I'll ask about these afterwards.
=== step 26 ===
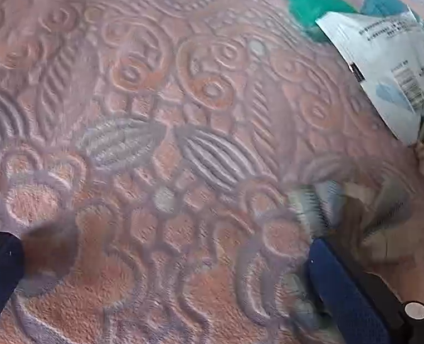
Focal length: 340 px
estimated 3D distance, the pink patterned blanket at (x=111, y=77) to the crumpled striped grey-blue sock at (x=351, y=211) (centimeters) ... 12
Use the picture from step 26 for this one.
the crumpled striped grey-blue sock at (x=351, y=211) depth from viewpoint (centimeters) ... 14
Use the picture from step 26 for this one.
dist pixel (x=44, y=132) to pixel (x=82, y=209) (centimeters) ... 4
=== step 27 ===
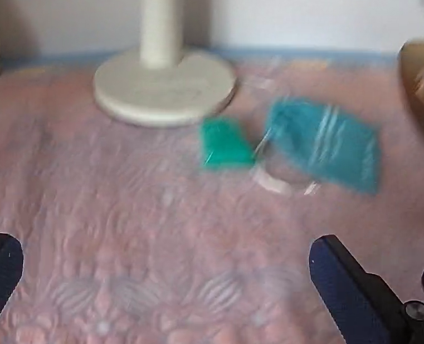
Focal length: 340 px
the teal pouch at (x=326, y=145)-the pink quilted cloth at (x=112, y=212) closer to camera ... pink quilted cloth
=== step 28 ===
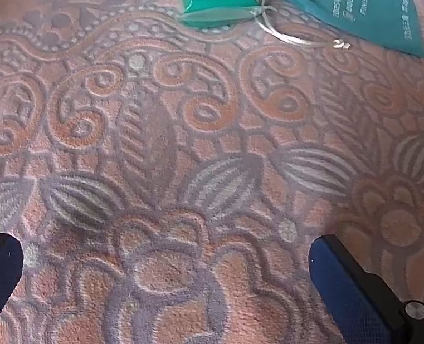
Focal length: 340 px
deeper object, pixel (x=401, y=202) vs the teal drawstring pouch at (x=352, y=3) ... teal drawstring pouch at (x=352, y=3)
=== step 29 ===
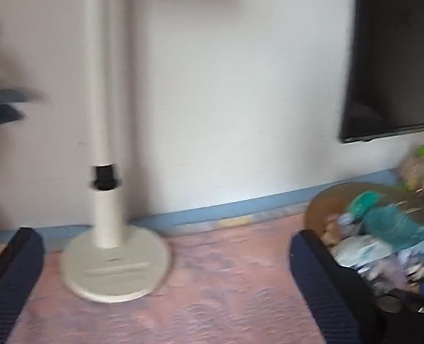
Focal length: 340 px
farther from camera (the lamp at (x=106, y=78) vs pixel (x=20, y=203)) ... pixel (x=20, y=203)
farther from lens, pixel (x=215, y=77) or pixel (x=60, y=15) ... pixel (x=215, y=77)
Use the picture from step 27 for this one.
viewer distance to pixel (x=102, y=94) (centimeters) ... 33
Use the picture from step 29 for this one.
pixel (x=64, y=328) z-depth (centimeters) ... 37
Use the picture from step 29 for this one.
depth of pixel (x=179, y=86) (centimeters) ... 51
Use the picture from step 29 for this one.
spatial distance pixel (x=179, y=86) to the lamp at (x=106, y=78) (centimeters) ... 14
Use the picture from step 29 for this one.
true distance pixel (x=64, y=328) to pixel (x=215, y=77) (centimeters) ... 42
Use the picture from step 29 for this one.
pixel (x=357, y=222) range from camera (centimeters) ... 50
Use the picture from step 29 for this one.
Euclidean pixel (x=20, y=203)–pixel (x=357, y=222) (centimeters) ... 55
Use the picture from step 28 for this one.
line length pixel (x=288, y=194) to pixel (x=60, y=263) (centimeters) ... 9
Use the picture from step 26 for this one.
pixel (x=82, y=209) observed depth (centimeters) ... 12
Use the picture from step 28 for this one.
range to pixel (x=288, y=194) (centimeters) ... 14
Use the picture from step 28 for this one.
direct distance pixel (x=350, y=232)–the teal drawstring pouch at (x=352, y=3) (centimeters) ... 17
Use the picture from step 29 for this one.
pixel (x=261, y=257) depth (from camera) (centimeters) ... 51
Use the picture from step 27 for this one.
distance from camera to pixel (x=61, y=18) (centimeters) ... 40
